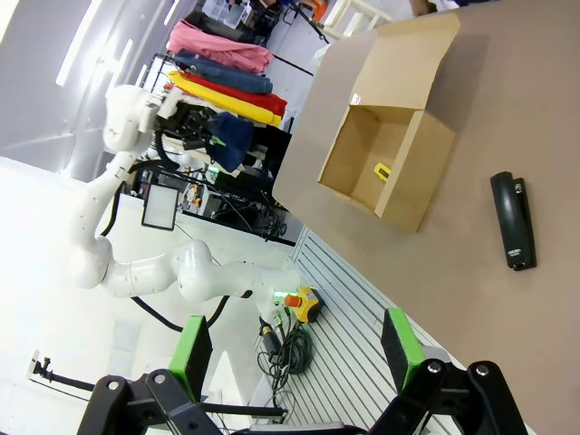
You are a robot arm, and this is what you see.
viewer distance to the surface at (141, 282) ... 0.875 m
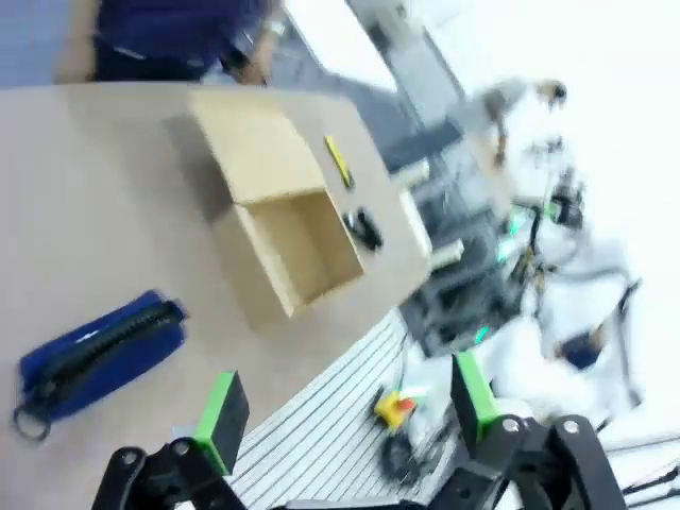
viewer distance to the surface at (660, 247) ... 2.974 m
